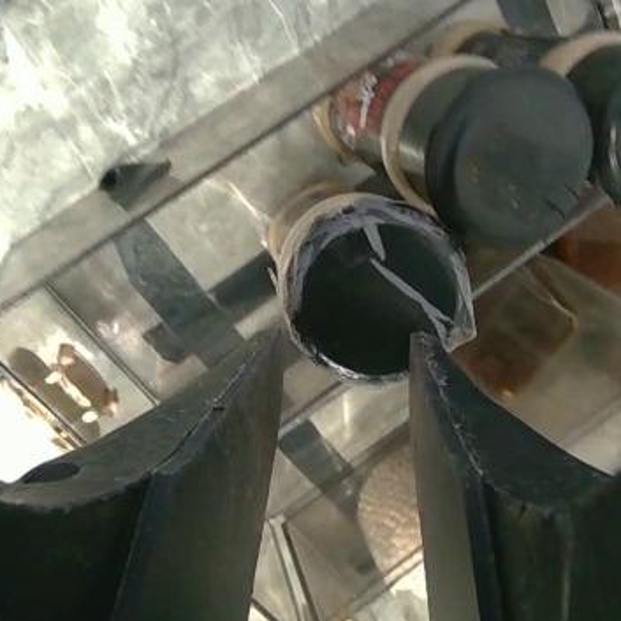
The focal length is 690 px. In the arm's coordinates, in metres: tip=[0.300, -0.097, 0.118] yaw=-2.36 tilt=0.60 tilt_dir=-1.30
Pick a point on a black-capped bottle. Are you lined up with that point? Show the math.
Black-capped bottle: at (363, 294)
Where the gripper would land if lowered vertically: (334, 337)
Offset right in the picture: about 0.007 m
Offset up in the picture: about 0.009 m
Picture right, in the arm's axes = (cos(yaw), sin(yaw)) = (cos(-2.36), sin(-2.36)) = (-0.710, -0.704)
Picture up, in the arm's axes = (-sin(yaw), cos(yaw)) = (0.704, -0.710)
Move = offset right * picture right + offset up * picture up = 0.007 * (-0.710, -0.704) + 0.009 * (0.704, -0.710) = (0.001, -0.011) m
Goal = tip + move = (0.300, -0.097) + (0.001, -0.011) = (0.301, -0.108) m
Length of the move = sqrt(0.001^2 + (-0.011)^2) = 0.011 m
Lined up (within 0.02 m)? 0.011 < 0.02, so yes
